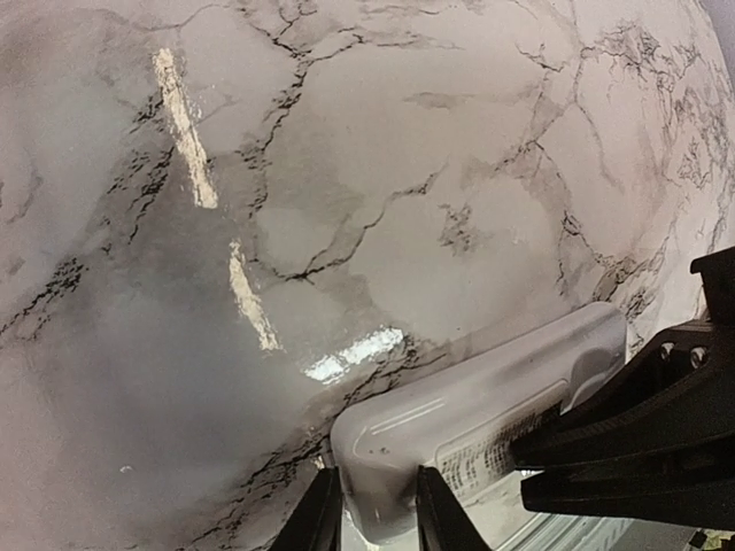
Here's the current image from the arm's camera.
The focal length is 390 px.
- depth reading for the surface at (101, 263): 7.7 centimeters
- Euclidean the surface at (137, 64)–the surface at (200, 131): 2.6 centimeters
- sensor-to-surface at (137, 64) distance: 7.4 centimeters
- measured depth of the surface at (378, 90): 10.4 centimeters
